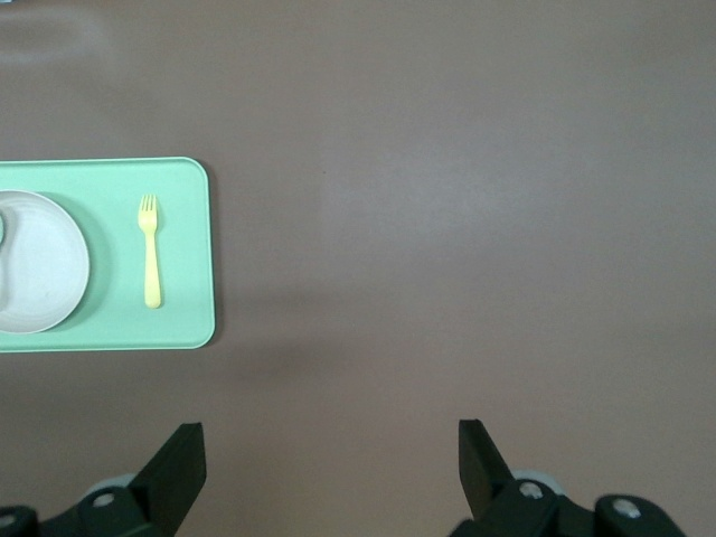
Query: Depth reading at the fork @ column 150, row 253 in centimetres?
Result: 60.2
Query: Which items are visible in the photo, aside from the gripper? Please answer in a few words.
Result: Tray, plate, fork
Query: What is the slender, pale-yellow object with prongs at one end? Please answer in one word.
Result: Fork
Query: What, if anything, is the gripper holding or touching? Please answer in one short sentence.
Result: The gripper is not holding anything.
